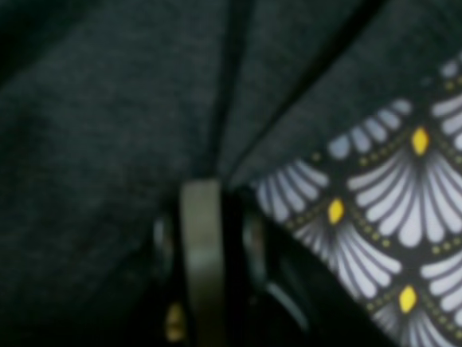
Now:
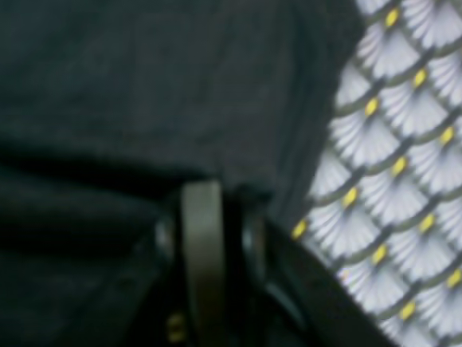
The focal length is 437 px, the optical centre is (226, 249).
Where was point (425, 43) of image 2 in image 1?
out of view
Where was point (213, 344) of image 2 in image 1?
on the gripper
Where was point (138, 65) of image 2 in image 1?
out of view
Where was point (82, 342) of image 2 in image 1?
on the gripper
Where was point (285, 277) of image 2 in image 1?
on the gripper
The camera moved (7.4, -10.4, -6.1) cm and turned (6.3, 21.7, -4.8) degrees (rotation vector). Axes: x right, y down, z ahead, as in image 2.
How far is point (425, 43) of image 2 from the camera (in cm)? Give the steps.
Same point in image 1: out of view, so can't triangulate
Depth by eye ≈ 19.2 cm
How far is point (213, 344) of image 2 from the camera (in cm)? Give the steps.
Same point in image 1: it moves with the camera, so can't triangulate
Depth by eye ≈ 10.1 cm
